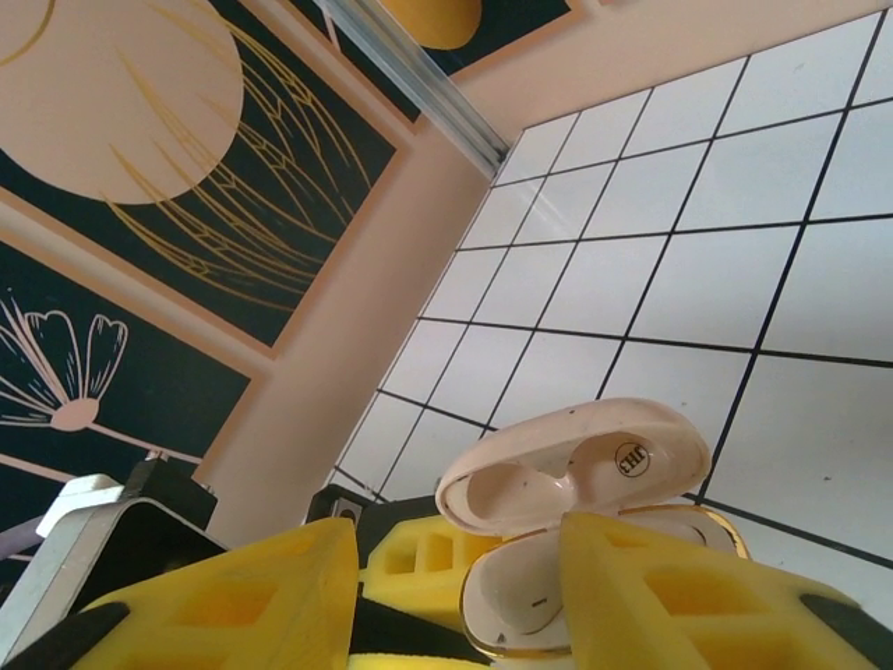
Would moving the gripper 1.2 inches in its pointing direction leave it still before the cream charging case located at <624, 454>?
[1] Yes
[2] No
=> 2
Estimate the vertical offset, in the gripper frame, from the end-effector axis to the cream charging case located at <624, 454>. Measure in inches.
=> Up 0.3 inches.
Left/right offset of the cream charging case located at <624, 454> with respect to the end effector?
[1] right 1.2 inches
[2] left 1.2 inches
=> 1
